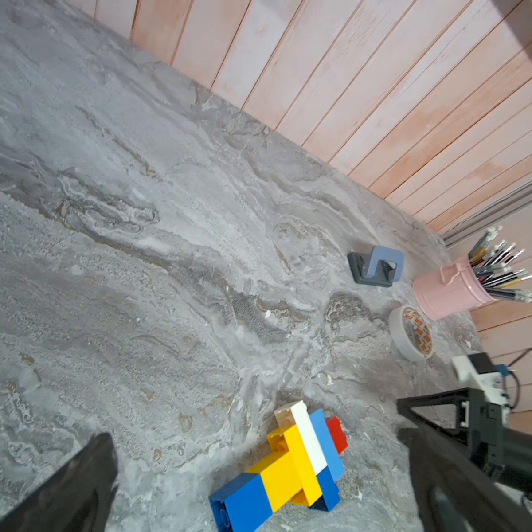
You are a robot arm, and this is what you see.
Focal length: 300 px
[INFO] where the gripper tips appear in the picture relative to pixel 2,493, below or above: Above.
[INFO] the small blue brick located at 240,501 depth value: 24.8 centimeters.
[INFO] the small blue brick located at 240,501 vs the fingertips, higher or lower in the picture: Lower.
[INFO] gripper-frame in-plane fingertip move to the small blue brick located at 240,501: 1.9 centimeters left, then 18.3 centimeters down.
